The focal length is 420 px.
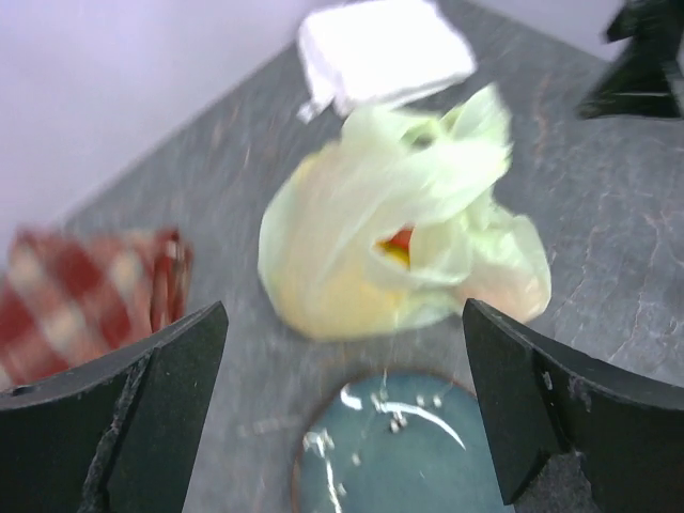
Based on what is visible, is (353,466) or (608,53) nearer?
(353,466)

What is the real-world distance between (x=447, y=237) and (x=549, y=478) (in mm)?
241

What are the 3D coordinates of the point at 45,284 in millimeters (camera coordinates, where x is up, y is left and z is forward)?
(-31, 348, 476)

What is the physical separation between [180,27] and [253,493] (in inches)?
21.77

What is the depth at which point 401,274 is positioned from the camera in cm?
32.6

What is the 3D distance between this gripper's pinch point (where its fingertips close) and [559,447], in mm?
82

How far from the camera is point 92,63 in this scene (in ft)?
1.556

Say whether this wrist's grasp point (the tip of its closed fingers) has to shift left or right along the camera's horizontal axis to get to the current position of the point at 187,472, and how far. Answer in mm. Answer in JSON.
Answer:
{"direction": "left", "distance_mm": 43}

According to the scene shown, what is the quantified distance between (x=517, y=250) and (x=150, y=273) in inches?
14.73

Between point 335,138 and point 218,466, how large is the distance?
1.431 feet

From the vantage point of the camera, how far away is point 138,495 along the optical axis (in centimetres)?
8.8

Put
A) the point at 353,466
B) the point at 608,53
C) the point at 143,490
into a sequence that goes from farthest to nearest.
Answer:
the point at 608,53 > the point at 353,466 > the point at 143,490

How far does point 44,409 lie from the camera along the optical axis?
0.199ft

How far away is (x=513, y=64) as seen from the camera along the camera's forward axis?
0.657 meters

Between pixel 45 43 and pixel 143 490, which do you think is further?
pixel 45 43

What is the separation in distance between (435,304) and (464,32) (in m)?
0.497

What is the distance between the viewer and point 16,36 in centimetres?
40.9

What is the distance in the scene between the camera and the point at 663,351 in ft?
1.487

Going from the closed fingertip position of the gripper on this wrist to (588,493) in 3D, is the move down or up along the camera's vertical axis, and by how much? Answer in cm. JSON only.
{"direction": "down", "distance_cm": 2.3}

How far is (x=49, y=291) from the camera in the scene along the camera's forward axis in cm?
47.4

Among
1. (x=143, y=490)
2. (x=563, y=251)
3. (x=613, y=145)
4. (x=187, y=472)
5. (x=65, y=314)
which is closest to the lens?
(x=143, y=490)

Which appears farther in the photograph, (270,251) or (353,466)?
(270,251)

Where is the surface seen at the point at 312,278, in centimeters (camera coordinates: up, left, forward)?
(-1.7, 3.1, 36.0)

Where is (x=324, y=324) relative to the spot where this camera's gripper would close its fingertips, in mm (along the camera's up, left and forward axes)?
(-49, 23, 282)

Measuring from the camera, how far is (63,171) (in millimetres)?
519

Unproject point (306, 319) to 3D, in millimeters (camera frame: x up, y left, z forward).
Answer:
(-63, 43, 432)

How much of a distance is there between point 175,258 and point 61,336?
0.148m
